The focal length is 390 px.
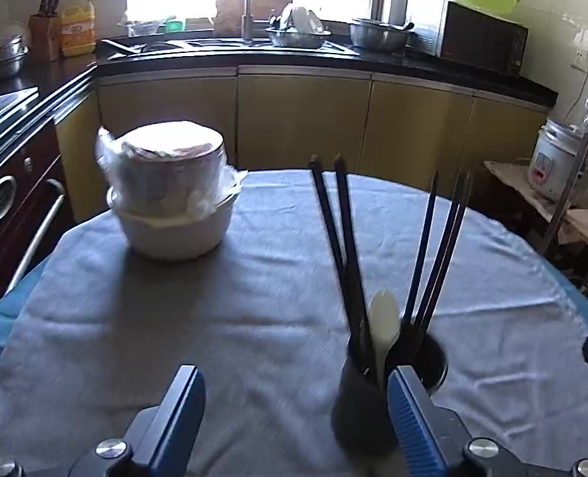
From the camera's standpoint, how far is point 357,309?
0.272m

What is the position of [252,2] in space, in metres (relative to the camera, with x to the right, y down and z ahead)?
(-0.175, -1.011, 1.428)

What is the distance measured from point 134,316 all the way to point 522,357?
1.569 ft

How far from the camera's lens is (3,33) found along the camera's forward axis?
1032mm

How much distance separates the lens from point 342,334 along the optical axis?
1.396 feet

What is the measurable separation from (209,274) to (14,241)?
0.354 metres

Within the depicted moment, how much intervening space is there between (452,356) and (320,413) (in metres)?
0.176

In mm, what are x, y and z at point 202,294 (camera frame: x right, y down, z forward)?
(-112, 68, 462)

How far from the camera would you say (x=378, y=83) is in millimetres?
1185

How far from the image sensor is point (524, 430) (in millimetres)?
321

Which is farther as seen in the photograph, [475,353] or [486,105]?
[486,105]

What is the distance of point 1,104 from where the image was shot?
0.605 metres

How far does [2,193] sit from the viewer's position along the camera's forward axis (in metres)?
0.485

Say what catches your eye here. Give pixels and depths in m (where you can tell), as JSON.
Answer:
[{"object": "dark utensil cup", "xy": [378, 400]}, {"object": "black chopsticks", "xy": [345, 246]}, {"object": "wrapped bowl", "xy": [171, 208], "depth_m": 0.443}, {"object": "gray-clothed desk", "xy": [231, 322], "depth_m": 0.429}]

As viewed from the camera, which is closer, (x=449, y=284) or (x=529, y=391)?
(x=529, y=391)

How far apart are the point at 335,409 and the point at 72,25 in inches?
65.77

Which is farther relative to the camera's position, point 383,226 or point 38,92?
point 38,92

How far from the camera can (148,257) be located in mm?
502
